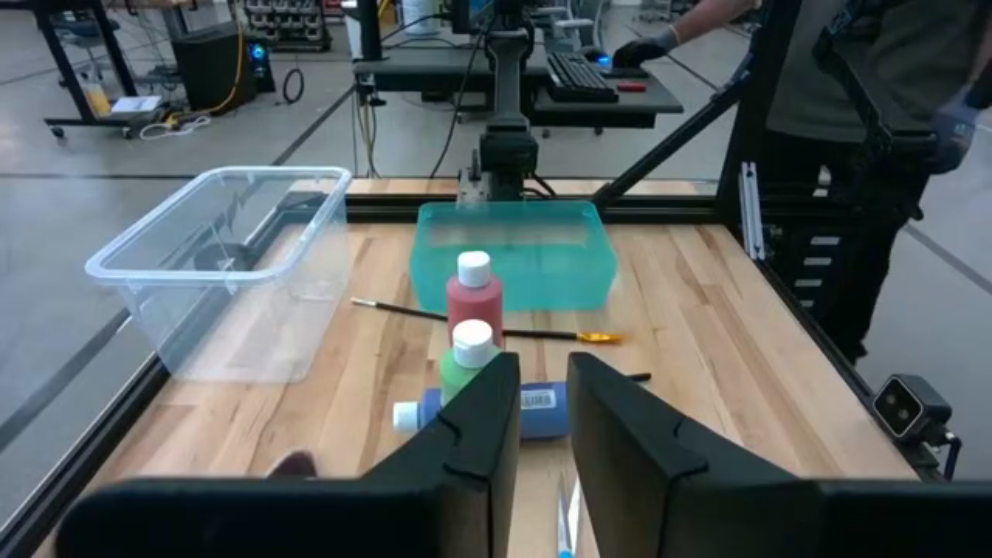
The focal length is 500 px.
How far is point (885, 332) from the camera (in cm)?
183.6
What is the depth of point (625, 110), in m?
1.188
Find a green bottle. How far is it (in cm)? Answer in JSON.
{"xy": [473, 349], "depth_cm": 33.4}
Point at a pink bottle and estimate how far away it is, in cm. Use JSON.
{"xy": [473, 285], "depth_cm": 42.4}
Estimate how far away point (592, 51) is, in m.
1.584
